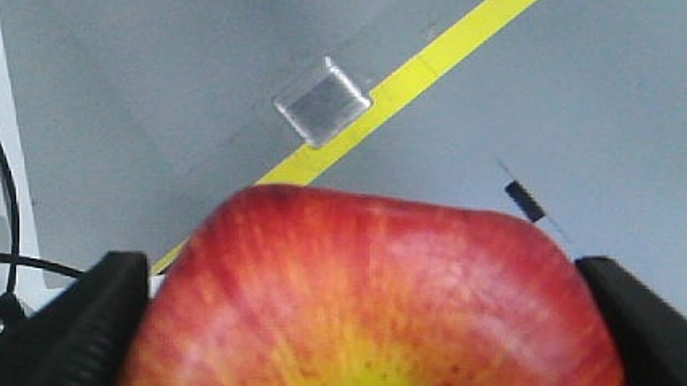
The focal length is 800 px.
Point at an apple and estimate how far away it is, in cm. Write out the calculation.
Location: (350, 360)
Edge pixels: (128, 356), (616, 356)
Span in the image = 616 - 128 = 488 px
Actual span: about 6.0 cm
Depth = focal length * actual span / span in the image = 800 * 6.0 / 488 = 9.8 cm
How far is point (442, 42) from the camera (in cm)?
131.0
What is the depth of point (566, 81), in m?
1.238
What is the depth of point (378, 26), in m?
1.304
